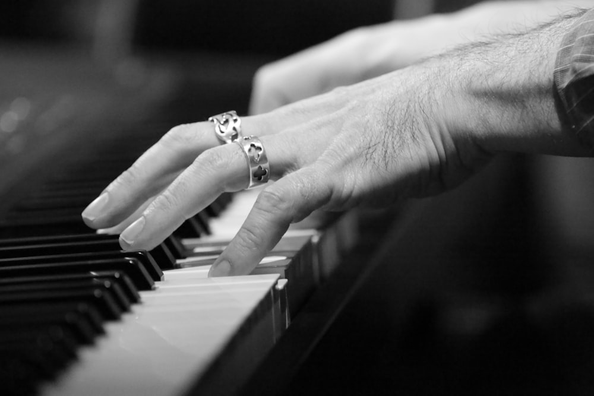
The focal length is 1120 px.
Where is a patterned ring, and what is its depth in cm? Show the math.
Pixel: (255, 160)
Opposite edges: (248, 136), (262, 184)
Span in pixels = sqrt((262 - 248)**2 + (184 - 136)**2) = 50 px
True span ~ 2.1 cm
Distance from the camera = focal length * true span / span in pixels = 1120 * 2.1 / 50 = 47.0 cm
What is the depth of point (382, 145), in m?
0.467
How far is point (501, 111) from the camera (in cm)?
46.4
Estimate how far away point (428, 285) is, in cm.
63.0
